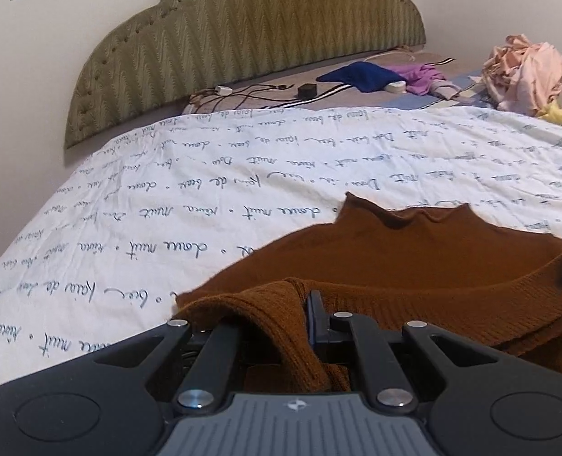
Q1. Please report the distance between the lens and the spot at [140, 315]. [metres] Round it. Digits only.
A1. 0.30

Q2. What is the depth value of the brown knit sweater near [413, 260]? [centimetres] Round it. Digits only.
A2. 34

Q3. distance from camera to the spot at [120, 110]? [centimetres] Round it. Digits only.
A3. 90

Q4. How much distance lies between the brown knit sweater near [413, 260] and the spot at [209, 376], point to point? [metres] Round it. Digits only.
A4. 0.31

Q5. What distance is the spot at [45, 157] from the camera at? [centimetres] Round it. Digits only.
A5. 83

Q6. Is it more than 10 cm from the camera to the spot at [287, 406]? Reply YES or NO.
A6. NO

